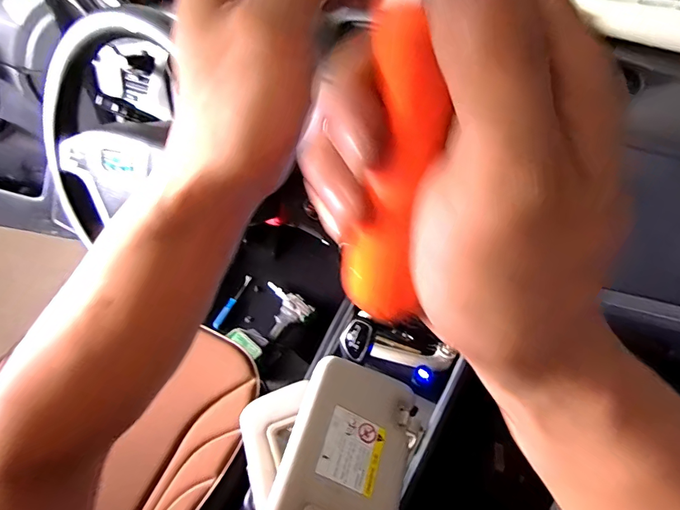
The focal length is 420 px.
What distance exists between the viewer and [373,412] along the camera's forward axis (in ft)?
1.96

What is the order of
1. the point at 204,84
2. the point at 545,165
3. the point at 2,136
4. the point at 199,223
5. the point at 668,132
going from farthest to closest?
1. the point at 2,136
2. the point at 668,132
3. the point at 199,223
4. the point at 204,84
5. the point at 545,165

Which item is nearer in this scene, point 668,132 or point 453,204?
point 453,204

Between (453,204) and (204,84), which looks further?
(204,84)

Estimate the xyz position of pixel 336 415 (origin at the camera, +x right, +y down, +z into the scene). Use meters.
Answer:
(-0.005, 0.217, 0.562)

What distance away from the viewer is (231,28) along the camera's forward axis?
0.483 ft

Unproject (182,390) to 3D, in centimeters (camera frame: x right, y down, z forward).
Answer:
(-26.2, 22.5, 68.9)

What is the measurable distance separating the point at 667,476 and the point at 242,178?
0.622ft

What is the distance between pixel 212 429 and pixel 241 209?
0.56 meters

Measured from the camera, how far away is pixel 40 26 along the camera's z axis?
87.8 centimetres

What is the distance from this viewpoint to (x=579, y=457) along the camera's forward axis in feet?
0.48

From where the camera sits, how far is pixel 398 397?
62.9cm

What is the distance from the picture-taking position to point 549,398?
13.5 cm

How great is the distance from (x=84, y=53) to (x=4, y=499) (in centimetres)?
54.5

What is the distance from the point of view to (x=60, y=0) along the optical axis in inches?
33.88

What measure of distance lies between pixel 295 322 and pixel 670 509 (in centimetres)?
102.3

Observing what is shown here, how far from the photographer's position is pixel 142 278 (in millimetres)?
214

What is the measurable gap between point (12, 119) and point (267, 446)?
1.05m

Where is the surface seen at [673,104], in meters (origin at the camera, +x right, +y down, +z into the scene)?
(0.380, -0.171, 0.473)

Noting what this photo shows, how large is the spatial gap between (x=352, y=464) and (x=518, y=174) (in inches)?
20.68

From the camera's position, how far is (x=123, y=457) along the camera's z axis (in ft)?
2.15

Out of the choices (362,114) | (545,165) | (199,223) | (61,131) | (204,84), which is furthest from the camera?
(61,131)

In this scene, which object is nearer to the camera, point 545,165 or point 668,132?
point 545,165
